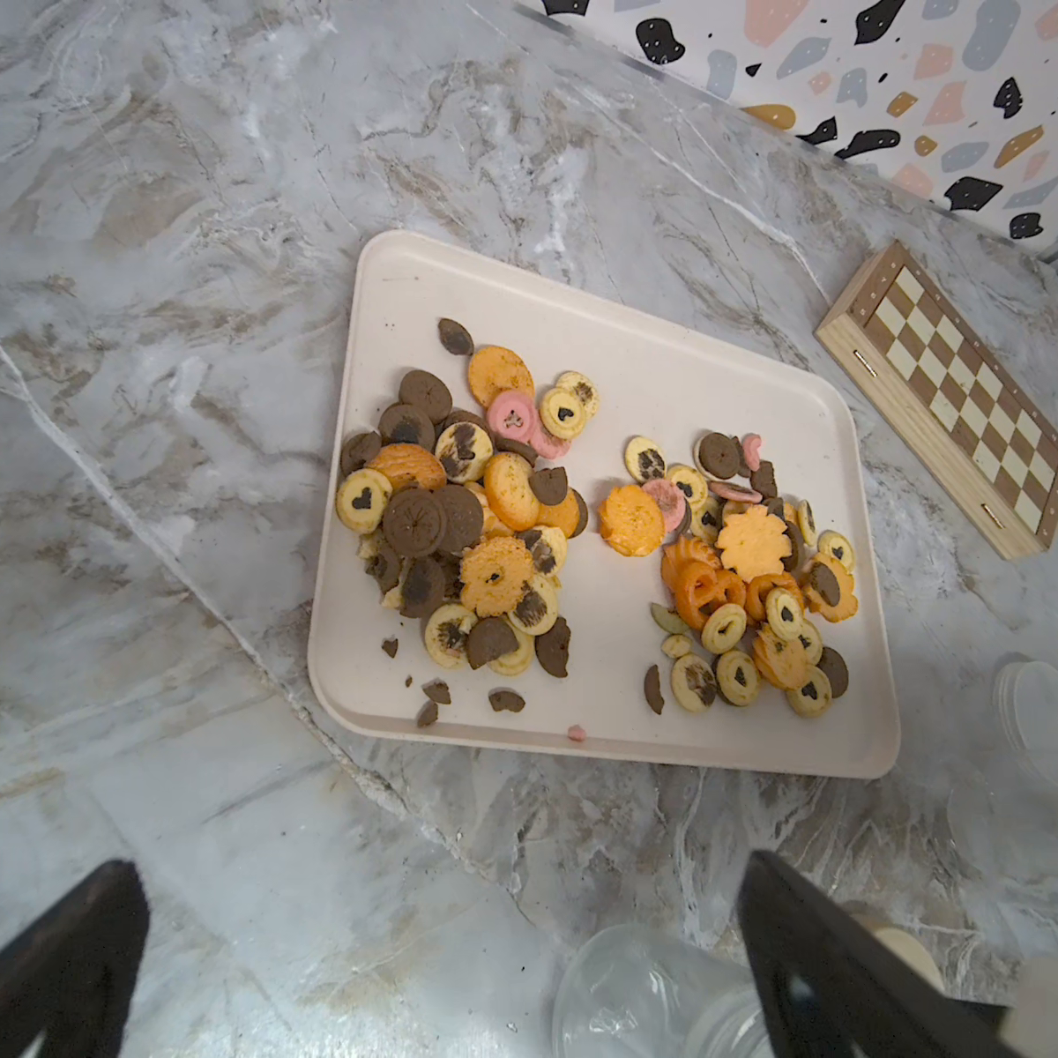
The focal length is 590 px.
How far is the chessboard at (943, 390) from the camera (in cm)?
45.9
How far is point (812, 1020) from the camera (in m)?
0.079
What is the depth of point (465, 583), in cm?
29.2
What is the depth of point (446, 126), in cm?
39.1
